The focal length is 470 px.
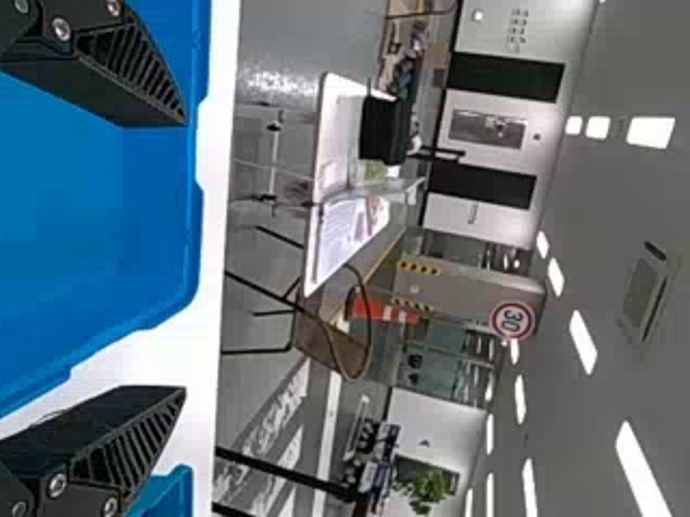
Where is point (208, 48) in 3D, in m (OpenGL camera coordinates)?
(-0.121, 0.187, -0.415)

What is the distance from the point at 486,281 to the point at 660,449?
5.055 metres

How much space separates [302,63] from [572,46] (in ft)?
22.526

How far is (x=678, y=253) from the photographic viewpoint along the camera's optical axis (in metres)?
3.551

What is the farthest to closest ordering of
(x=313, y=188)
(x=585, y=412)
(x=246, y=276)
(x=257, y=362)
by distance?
(x=585, y=412), (x=257, y=362), (x=246, y=276), (x=313, y=188)

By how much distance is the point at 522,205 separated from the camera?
30.165 feet

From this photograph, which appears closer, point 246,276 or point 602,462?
point 246,276

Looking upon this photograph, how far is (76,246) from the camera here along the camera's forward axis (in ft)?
1.359

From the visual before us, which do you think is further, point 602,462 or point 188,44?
point 602,462

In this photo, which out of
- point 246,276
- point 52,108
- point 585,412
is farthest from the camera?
point 585,412

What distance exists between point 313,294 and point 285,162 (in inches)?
37.72

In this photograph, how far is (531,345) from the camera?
796.6 centimetres

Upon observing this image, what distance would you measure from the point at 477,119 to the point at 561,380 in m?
5.069

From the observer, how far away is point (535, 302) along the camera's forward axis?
7978mm

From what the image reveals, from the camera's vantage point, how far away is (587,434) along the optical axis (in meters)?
4.663

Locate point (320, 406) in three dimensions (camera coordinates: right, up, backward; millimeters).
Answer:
(-266, -1601, -5061)

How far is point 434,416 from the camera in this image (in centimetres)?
989.7

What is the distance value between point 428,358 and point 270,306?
781.9 cm

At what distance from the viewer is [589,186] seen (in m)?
6.414

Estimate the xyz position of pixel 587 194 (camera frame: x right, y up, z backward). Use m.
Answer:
(3.388, 0.891, -6.403)

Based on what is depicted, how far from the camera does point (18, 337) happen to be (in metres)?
0.349

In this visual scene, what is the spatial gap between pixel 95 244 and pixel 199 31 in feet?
0.703

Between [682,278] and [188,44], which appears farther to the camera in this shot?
[682,278]
